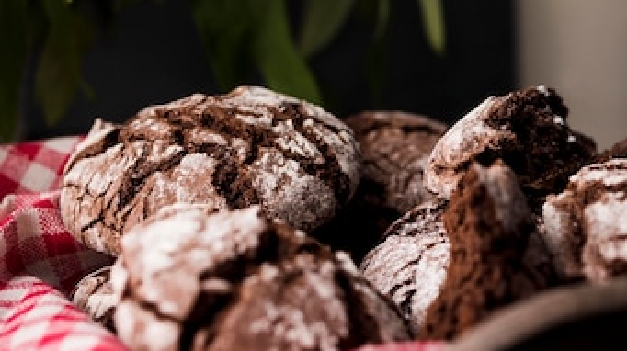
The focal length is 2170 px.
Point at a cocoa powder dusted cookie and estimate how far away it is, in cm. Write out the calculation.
Pixel: (212, 162)
Edge pixels: (65, 181), (355, 147)
Size in pixels = √((355 - 65)² + (181 - 147)²) = 292 px
Real size ≈ 6.0 cm
Distance = focal length · real size / size in pixels = 2170 · 6.0 / 292 = 44.6 cm
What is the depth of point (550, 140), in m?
0.45
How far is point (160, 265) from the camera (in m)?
0.40
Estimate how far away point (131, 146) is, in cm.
44.8
